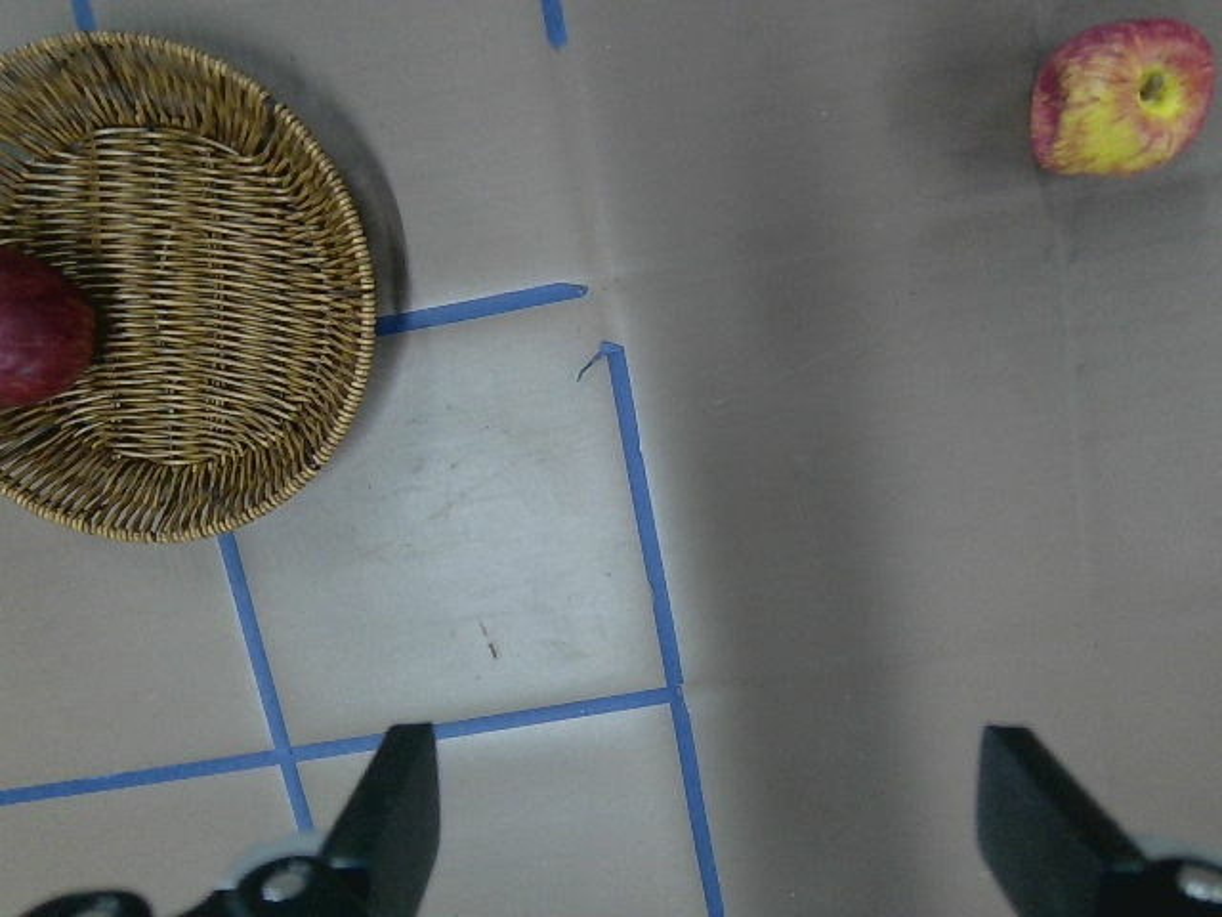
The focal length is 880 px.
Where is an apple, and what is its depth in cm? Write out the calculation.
Pixel: (48, 319)
Edges: (48, 266), (48, 398)
Size in pixels = 398 − 266 = 132 px
Actual size ≈ 6.4 cm
Distance from the camera = focal length × actual size / size in pixels = 880 × 6.4 / 132 = 42.7 cm
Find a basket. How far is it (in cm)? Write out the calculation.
Pixel: (159, 180)
Edges: (188, 48), (188, 539)
Size in pixels = 539 − 48 = 491 px
Actual size ≈ 24.3 cm
Distance from the camera = focal length × actual size / size in pixels = 880 × 24.3 / 491 = 43.6 cm
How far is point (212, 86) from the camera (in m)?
0.427
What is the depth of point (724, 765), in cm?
51.3
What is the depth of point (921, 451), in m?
0.478
